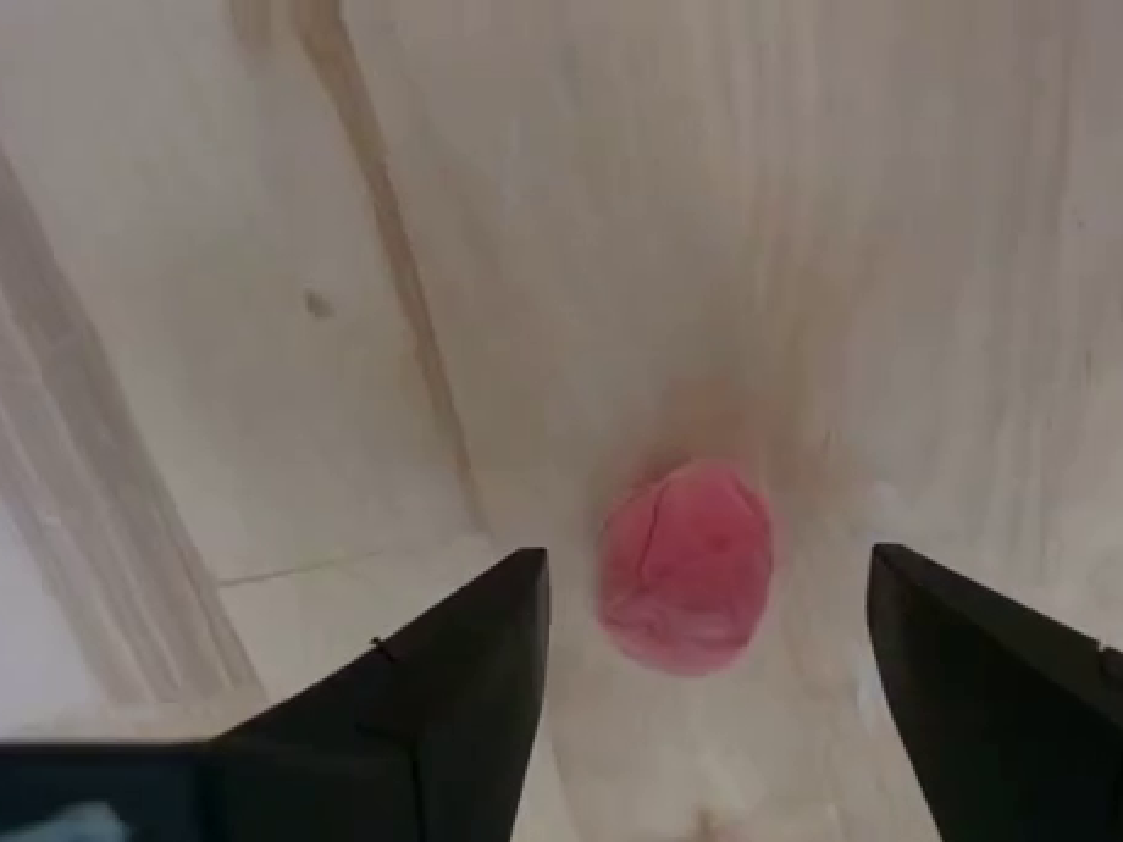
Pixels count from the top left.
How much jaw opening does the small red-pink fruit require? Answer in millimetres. 24 mm
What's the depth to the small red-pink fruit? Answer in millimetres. 108 mm
